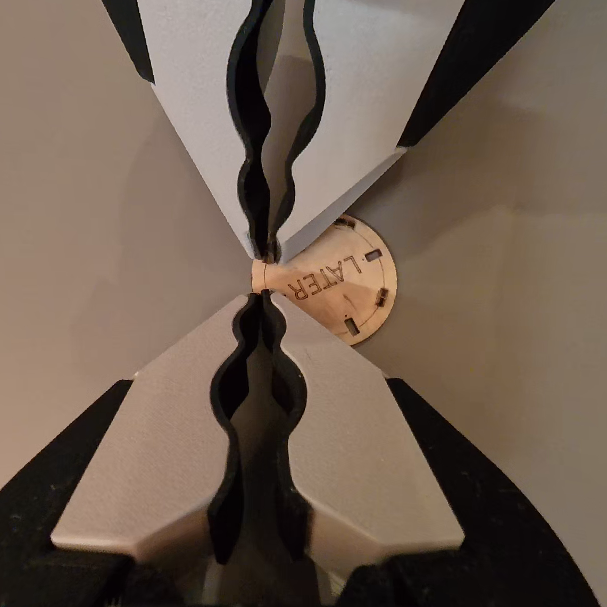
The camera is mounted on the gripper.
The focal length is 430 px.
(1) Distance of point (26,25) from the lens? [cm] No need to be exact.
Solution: Roughly 18 cm from the viewpoint.
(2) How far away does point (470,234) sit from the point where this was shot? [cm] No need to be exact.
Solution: Looks like 18 cm.
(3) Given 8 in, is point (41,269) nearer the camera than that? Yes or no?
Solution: Yes.
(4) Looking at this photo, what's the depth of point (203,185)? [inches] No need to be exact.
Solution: Depth: 7 in.
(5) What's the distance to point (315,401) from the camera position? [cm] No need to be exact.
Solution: Depth: 9 cm.
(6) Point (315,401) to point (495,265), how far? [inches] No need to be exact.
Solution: roughly 4 in
